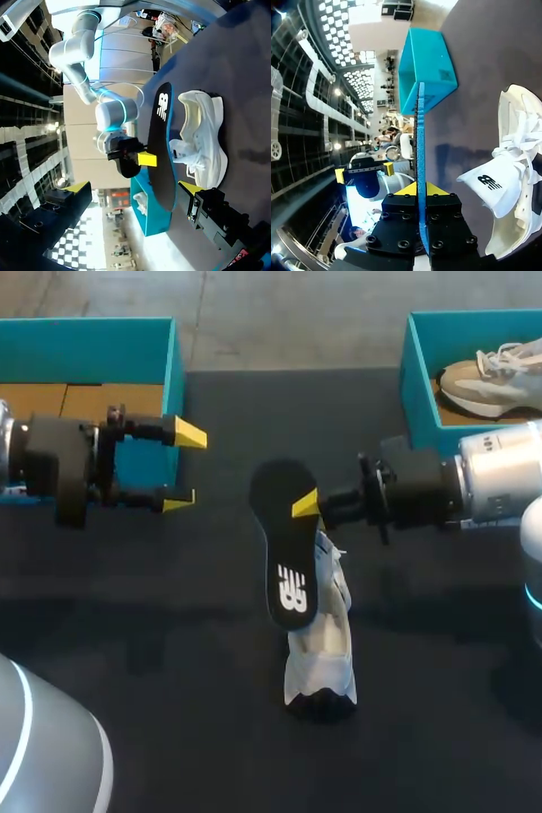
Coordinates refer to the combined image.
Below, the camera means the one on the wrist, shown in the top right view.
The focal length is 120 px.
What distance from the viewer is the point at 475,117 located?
11.01 inches

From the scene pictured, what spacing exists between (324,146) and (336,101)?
3154 millimetres

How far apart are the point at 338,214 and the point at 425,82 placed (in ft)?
28.15

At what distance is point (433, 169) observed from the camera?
62.9 cm

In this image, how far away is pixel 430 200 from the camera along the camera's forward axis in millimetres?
77

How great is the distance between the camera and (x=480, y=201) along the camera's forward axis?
0.26 metres

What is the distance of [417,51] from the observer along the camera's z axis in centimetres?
32.2

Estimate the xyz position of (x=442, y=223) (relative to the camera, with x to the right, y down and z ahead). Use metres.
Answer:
(0.021, 0.055, 0.057)

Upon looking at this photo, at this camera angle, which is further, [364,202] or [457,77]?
[364,202]

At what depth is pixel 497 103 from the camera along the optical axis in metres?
0.20

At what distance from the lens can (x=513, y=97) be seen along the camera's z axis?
0.372 feet

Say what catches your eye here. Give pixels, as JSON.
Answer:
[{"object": "insole", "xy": [420, 152]}]

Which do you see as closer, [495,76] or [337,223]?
[495,76]

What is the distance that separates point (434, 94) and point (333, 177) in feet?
27.17

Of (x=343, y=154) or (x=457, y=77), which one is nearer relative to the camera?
(x=457, y=77)

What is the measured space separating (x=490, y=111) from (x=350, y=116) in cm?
926.8

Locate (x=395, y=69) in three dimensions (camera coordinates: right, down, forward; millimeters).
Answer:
(-785, -4232, 6757)

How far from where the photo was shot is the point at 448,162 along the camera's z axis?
45.3 cm
